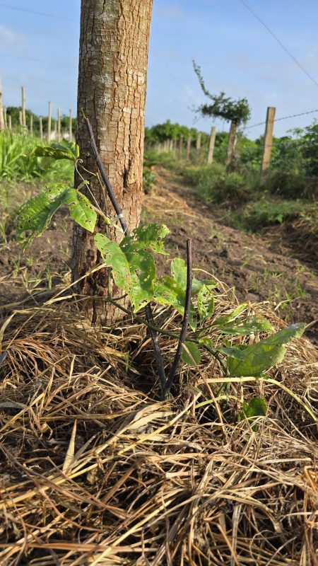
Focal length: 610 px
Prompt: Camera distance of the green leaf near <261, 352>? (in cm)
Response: approximately 94.7 centimeters

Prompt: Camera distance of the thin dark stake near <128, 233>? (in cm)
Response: approximately 101.1 centimeters

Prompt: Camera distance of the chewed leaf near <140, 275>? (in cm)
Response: approximately 88.7 centimeters

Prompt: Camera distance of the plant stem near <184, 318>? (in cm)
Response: approximately 89.6 centimeters

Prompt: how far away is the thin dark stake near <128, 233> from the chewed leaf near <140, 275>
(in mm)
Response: approximately 144 millimeters

